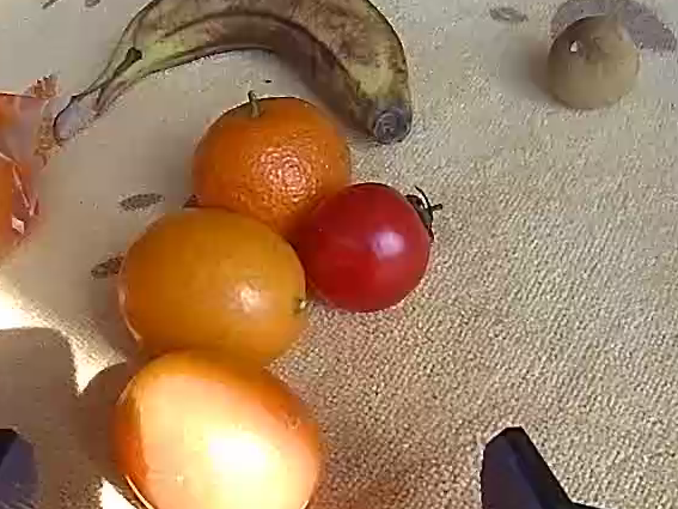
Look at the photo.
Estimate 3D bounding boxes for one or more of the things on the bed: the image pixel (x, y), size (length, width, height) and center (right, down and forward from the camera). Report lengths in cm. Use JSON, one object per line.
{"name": "red tomato", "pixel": [365, 247], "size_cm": [3.0, 2.1, 2.4], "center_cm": [0.7, 0.1, 17.1]}

